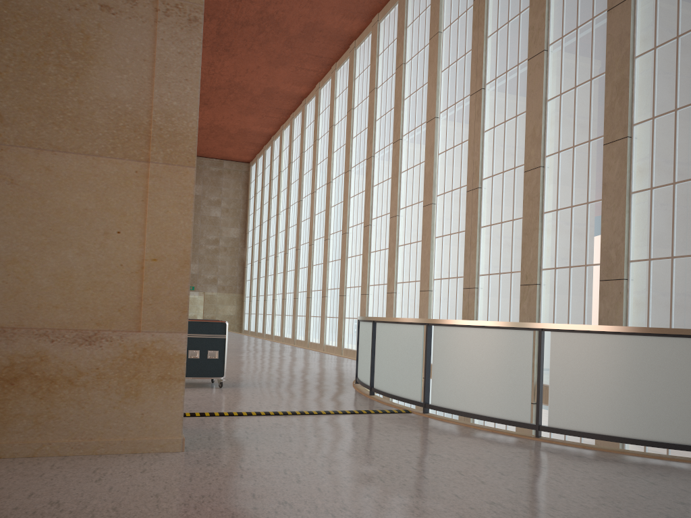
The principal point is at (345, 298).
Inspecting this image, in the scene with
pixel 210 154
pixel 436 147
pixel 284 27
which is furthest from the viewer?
pixel 210 154

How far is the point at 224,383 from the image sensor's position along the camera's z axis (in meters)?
14.6

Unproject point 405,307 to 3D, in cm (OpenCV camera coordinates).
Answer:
(264, 40, 2607)

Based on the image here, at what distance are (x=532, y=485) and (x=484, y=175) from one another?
15900 mm

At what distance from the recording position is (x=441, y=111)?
23.9 meters

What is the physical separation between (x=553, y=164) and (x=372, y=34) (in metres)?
17.4

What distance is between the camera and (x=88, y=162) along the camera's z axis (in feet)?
23.2

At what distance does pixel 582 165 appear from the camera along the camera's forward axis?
53.4 ft

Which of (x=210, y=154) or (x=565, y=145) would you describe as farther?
(x=210, y=154)

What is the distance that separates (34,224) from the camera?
6854mm

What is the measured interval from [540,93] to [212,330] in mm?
12016

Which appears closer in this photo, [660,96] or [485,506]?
[485,506]

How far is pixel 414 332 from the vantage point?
1145cm

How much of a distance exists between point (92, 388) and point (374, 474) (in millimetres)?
3443

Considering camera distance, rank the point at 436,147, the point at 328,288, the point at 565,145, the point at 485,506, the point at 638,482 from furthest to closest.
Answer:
1. the point at 328,288
2. the point at 436,147
3. the point at 565,145
4. the point at 638,482
5. the point at 485,506

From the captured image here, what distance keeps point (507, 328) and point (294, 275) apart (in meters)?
34.2

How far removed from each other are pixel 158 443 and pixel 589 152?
13636mm

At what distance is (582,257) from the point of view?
16.1 metres

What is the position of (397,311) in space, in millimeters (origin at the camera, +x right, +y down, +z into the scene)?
(2350, 621, 26828)

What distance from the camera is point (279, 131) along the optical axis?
50.1 metres

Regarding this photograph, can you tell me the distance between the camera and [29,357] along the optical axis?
679 cm

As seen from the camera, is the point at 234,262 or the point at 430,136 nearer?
the point at 430,136

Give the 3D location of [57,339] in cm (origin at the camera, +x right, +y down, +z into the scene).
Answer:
(-332, 48, 689)
